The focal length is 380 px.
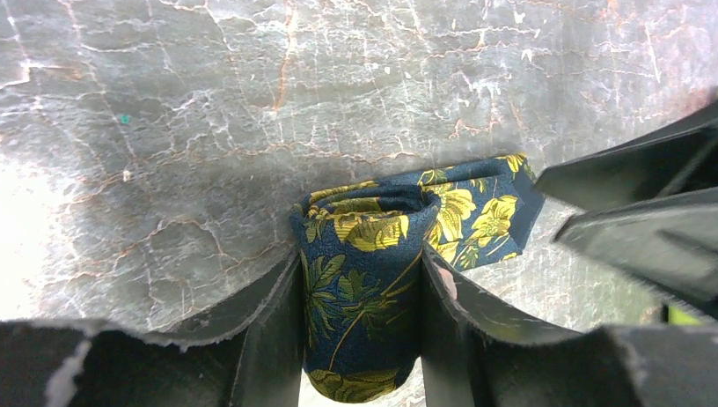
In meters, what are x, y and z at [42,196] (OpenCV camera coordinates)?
(-0.097, -0.002, 0.117)

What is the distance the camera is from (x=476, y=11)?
0.714 feet

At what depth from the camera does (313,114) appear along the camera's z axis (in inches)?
6.53

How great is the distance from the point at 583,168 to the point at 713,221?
56 millimetres

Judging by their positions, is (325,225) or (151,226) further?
(151,226)

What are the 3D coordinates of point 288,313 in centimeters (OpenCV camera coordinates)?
(-1.9, 3.0, 10.3)

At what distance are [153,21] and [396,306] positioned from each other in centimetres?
12.3

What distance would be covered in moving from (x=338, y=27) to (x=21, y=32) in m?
0.109

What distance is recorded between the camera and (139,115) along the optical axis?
0.424 feet

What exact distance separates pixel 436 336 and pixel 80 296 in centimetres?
11.4

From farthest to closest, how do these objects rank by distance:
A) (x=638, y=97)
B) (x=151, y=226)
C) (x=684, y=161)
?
1. (x=638, y=97)
2. (x=684, y=161)
3. (x=151, y=226)

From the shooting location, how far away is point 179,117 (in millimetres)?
136

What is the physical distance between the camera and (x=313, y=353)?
12.0 centimetres

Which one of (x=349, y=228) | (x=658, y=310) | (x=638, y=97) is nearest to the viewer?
(x=349, y=228)

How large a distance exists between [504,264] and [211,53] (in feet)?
0.714

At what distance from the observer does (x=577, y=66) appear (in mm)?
288

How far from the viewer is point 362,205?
0.135 meters

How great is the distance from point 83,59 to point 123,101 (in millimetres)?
16

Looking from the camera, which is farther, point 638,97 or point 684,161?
point 638,97

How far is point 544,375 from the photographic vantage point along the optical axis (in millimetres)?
47

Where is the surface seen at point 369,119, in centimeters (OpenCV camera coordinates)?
(0.5, -4.0, 18.2)

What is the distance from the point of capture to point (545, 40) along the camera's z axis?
26.1cm

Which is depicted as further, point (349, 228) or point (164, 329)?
point (164, 329)
